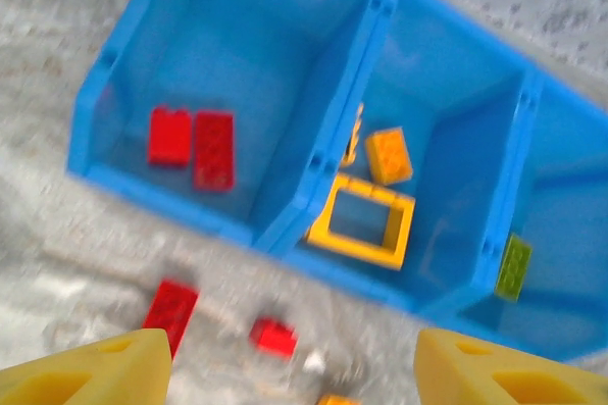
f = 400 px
Q: To crop this photo so the orange brick at [389, 155] stays in but the green brick at [513, 265] is cut off, which side should I trim from, left or right?
A) left B) right
A: B
Q: Would pushing the green brick at [513, 265] toward the orange brick at [389, 155] send it rightward in this image?
A) yes B) no
A: B
Q: Which half of the photo should I crop off to keep the part of the blue bin at [108, 69], right or left?
A) right B) left
A: A
Q: A horizontal line sweeps down the photo from the top edge. Which of the orange brick at [389, 155] or the green brick at [513, 265] does it touch first?
A) the orange brick B) the green brick
A: A
Q: Starting a slow upward pan at the bottom of the picture, which would a viewer see before the other: the orange brick at [389, 155] or the green brick at [513, 265]?
A) the green brick B) the orange brick
A: A
